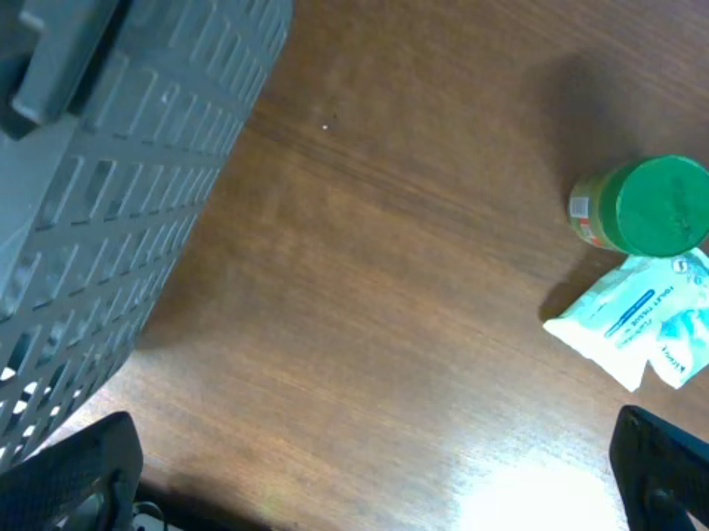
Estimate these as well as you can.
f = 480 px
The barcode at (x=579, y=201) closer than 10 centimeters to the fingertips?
no

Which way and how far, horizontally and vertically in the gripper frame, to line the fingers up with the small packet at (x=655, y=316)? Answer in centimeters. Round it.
To center the small packet at (x=655, y=316) on the tool axis, the gripper moves 20 centimeters right and 12 centimeters down.

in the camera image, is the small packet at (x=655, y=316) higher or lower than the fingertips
The small packet at (x=655, y=316) is higher in the camera image.

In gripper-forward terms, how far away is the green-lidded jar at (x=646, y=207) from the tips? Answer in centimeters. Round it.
22 centimeters forward.

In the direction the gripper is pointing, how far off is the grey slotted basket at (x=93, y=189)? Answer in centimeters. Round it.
Around 11 centimeters to go.

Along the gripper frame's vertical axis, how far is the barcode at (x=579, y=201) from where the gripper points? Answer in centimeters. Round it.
The gripper's vertical error to the barcode at (x=579, y=201), expressed in its own frame, is 4 centimeters down.

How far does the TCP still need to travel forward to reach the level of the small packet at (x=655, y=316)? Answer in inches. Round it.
9 inches ahead.

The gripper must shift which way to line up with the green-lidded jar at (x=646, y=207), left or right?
Confirmed: right.

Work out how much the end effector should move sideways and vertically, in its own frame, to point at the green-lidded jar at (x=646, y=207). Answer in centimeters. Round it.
The gripper should go 17 centimeters right and 3 centimeters down.

